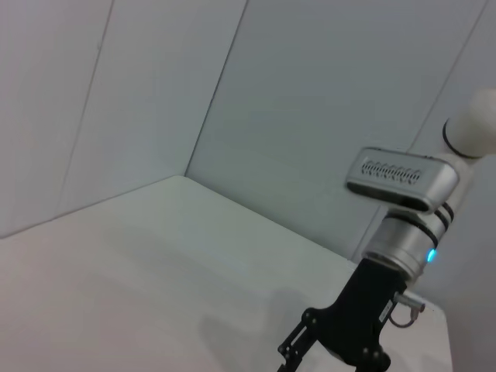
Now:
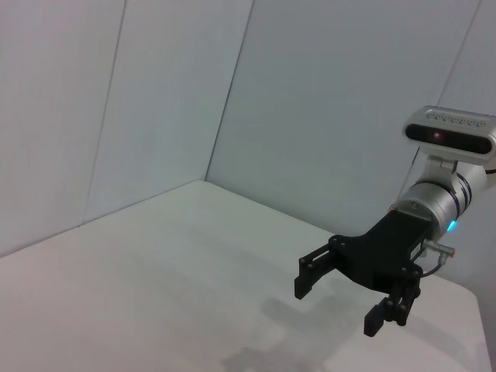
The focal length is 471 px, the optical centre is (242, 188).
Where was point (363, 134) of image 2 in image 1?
[348, 143]
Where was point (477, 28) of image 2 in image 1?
[472, 47]
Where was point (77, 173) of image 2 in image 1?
[52, 168]
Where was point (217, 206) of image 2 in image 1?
[195, 205]
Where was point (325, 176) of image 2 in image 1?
[306, 182]
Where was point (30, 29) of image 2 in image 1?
[11, 18]
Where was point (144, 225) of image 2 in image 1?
[119, 223]
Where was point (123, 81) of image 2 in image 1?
[107, 74]
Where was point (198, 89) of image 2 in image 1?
[185, 84]
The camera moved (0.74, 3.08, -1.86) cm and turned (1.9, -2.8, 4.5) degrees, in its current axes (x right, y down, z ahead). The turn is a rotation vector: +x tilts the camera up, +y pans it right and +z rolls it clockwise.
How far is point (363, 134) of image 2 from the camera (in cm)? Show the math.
Same point in image 1: (348, 143)
Lens distortion: small
Corrected for the turn = (348, 143) rotated by (-1.9, 2.8, -4.5) degrees = (369, 149)
Shift in y = 149 - 134 = 15 px
Pixels from centre = 149 - 188 = -39 px
Depth = (focal length · move down - pixels from centre · move ahead) / shift = (471 · 3.08 - (-39) · (-1.86)) / 15 = (1450.68 - 72.54) / 15 = 1378.14 / 15 = 91.9 cm
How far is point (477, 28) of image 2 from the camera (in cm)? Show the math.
Same point in image 1: (472, 47)
Lens distortion: small
Corrected for the turn = (472, 47) rotated by (-1.9, 2.8, -4.5) degrees = (487, 42)
Shift in y = 42 - 28 = 14 px
Pixels from centre = 42 - 188 = -146 px
Depth = (focal length · move down - pixels from centre · move ahead) / shift = (471 · 3.08 - (-146) · (-1.86)) / 14 = (1450.68 - 271.56) / 14 = 1179.12 / 14 = 84.2 cm
